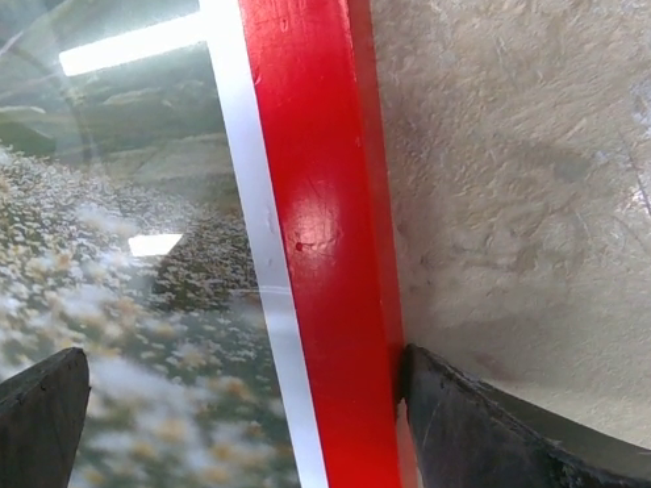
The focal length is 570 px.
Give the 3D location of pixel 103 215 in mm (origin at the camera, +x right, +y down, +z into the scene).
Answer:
(-60, -8, 148)

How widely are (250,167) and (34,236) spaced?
0.244ft

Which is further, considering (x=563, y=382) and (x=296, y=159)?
(x=563, y=382)

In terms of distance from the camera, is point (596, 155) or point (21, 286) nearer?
point (596, 155)

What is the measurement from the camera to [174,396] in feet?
0.56

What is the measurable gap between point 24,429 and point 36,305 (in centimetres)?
8.2

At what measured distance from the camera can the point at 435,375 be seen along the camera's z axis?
0.13m

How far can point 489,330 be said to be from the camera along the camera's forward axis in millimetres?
146

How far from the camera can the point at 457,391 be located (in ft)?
0.37

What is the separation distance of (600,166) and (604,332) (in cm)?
4.0

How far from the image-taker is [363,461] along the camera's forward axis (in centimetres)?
14.9

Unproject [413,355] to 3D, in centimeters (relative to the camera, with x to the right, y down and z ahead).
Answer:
(2.1, 2.7, 14.3)

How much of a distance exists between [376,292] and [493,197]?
0.03 metres

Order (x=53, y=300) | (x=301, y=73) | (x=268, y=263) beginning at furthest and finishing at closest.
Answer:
1. (x=53, y=300)
2. (x=268, y=263)
3. (x=301, y=73)

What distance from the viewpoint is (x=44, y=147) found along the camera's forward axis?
0.14 metres

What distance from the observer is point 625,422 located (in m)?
0.15

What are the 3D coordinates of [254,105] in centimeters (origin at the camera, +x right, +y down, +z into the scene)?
(-1.6, -3.0, 12.4)

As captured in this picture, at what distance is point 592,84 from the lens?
118mm

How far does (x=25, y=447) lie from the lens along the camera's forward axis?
0.10 meters

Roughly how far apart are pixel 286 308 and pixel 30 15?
9.5 centimetres

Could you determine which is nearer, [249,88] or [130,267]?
[249,88]

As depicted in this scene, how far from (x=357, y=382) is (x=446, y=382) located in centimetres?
2.7

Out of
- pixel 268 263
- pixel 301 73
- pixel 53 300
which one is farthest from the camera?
pixel 53 300
